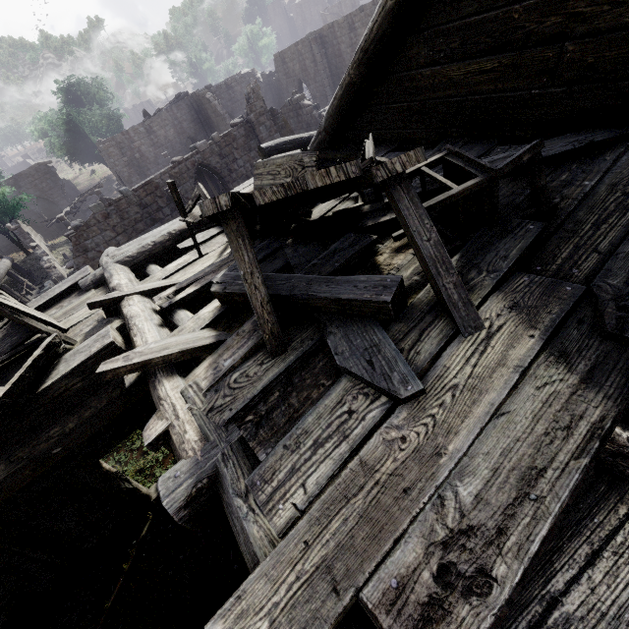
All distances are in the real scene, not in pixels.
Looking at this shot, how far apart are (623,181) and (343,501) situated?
3039 millimetres

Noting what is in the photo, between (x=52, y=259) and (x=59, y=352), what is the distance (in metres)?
24.6

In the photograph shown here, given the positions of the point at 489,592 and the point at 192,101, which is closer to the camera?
the point at 489,592

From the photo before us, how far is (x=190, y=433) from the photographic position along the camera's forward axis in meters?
2.15

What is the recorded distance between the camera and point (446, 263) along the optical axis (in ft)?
6.35

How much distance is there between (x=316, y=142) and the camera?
6.05 meters

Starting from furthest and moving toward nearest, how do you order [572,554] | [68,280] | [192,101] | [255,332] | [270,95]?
[270,95] → [192,101] → [68,280] → [255,332] → [572,554]

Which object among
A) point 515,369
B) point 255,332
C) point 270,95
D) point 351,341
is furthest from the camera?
point 270,95

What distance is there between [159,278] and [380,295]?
3718 millimetres

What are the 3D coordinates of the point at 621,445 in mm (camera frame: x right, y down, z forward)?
(1264, 540, 1294)

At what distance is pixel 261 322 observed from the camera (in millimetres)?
2299

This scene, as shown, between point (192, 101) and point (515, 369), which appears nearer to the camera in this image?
point (515, 369)

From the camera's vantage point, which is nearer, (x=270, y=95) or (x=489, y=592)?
(x=489, y=592)

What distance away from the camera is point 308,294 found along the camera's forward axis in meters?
2.40

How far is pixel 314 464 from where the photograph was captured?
1680 mm

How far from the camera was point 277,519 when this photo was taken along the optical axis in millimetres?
1569

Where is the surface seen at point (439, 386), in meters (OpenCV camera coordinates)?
(0.68, 0.39, 1.71)

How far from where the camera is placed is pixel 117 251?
5449 mm

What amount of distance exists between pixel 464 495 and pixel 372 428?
19.9 inches

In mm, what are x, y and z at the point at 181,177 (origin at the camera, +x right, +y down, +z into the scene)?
(-6828, -7029, 16125)

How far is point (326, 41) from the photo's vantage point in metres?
28.0

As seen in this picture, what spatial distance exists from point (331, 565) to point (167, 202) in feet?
58.9

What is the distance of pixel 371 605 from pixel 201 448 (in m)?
1.29
